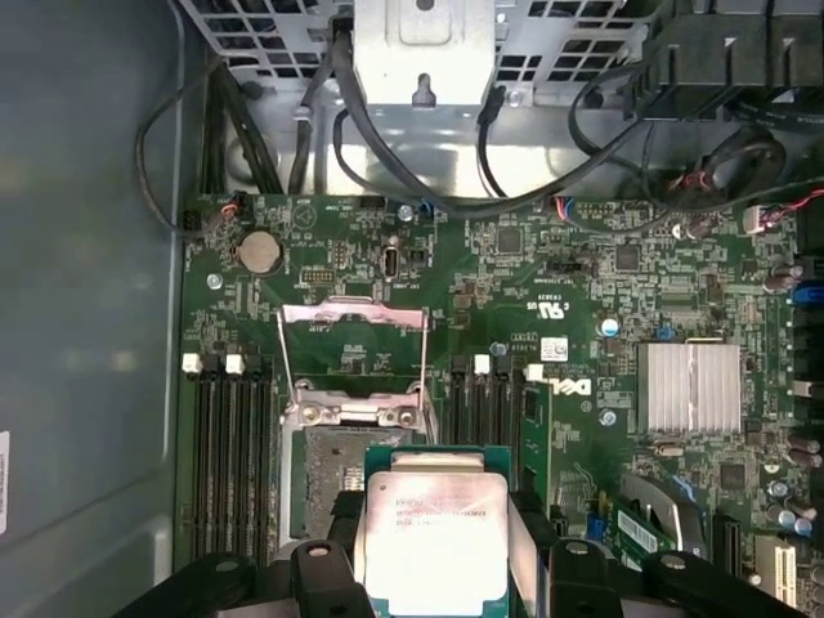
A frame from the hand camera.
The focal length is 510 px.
(1) With the gripper opened to 0.062 metres, will the heatsink near [688, 380] fit between the fingers? Yes or no?
Solution: Yes.
(2) What distance is there between the green circuit board near [528, 289] and the heatsink near [688, 380]?
Solution: roughly 0.085 metres
